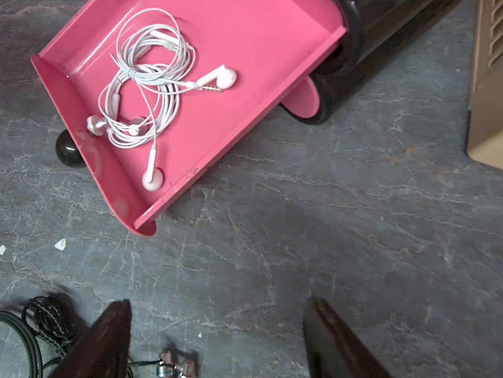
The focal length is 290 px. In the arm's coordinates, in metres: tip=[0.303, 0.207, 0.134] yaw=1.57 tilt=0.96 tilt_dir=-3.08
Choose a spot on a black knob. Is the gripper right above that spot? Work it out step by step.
Black knob: at (69, 154)
Going straight down, the gripper lands at: (228, 319)
Gap right in the picture ≈ -0.116 m
Gap up in the picture ≈ 0.100 m
Picture right, in the arm's axes = (cos(yaw), sin(yaw)) = (cos(1.57), sin(1.57)) = (0.001, 1.000)
Picture up, in the arm's axes = (-sin(yaw), cos(yaw)) = (-1.000, 0.001)
Move = gap right × picture right + gap up × picture up = -0.116 × (0.001, 1.000) + 0.100 × (-1.000, 0.001) = (-0.100, -0.116) m
Target = tip + move = (0.303, 0.207) + (-0.100, -0.116) = (0.203, 0.091) m
Distance to move = √((-0.100)² + (-0.116)²) = 0.153 m
Lined up (within 0.02 m)? 0.153 ≥ 0.02, so no
